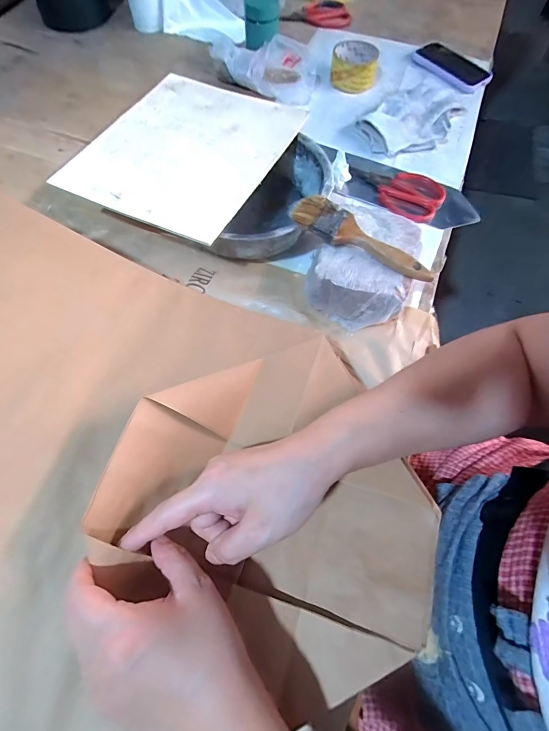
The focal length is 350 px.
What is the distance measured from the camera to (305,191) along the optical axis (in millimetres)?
514

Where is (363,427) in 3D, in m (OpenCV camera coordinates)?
(0.060, 0.042, 0.237)

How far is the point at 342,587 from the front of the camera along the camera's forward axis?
0.868 feet

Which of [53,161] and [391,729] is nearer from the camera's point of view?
[391,729]

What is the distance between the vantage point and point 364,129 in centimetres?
61.8

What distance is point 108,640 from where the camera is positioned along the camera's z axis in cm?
18.2

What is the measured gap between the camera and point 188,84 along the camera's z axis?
1.828 ft

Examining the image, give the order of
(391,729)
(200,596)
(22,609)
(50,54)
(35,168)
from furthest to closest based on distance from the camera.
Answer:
(50,54), (35,168), (391,729), (22,609), (200,596)

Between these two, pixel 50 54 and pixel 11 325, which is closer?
pixel 11 325

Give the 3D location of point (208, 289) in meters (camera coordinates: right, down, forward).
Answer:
(-0.088, -0.100, 0.465)

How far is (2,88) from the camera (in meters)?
0.702

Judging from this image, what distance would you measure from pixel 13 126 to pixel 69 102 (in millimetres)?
111

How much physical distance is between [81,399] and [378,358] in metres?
0.324

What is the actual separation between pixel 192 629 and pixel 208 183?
0.465 m

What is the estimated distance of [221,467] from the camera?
23.0 centimetres

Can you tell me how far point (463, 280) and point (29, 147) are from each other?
4.566 ft

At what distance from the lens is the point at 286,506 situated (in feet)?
0.709

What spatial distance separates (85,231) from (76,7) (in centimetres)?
64.6

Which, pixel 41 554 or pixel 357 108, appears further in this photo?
pixel 357 108

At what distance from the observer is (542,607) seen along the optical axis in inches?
8.87

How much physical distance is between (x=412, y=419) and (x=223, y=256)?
1.118ft

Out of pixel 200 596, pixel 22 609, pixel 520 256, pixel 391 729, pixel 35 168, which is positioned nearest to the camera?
pixel 200 596

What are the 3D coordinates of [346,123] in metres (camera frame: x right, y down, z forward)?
(0.134, -0.451, 0.652)
